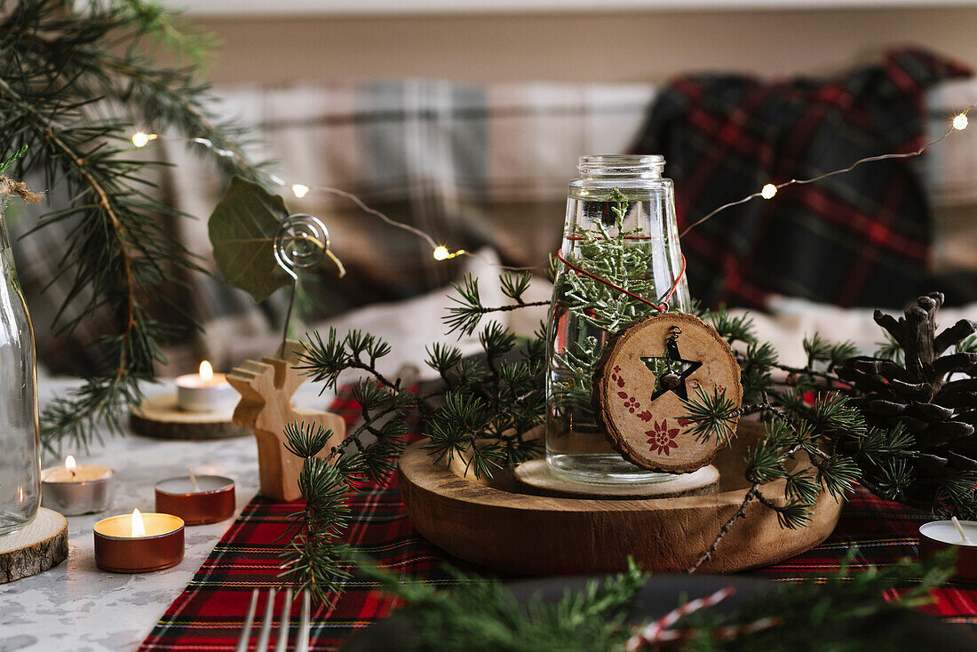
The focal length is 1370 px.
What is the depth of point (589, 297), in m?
0.657
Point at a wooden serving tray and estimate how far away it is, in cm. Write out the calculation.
Location: (602, 523)
Opposite edges: (410, 515), (832, 527)
Span in pixels = sqrt((832 - 410)^2 + (527 - 515)^2) = 422 px
Actual span ≈ 18.6 cm
Distance = focal length * actual span / span in pixels = 1370 * 18.6 / 422 = 60.4 cm
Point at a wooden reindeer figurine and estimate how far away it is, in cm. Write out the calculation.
Location: (274, 415)
Opposite edges: (266, 358), (290, 498)
Span in pixels = sqrt((290 - 266)^2 + (498 - 358)^2) = 142 px
Actual span ≈ 7.7 cm
Distance = focal length * actual span / span in pixels = 1370 * 7.7 / 142 = 74.3 cm
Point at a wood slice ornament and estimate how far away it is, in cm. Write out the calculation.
Location: (661, 389)
Opposite edges: (641, 465), (682, 313)
Span in pixels = sqrt((682 - 641)^2 + (465 - 313)^2) = 157 px
Actual span ≈ 7.3 cm
Distance = focal length * actual span / span in pixels = 1370 * 7.3 / 157 = 63.7 cm
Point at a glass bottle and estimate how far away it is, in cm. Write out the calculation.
Location: (596, 310)
Opposite edges: (573, 477), (631, 157)
Span in pixels = sqrt((631 - 573)^2 + (477 - 157)^2) = 325 px
Actual span ≈ 15.6 cm
Distance = focal length * actual span / span in pixels = 1370 * 15.6 / 325 = 65.8 cm
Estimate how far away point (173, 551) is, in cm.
65.0
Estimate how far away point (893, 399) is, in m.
0.675
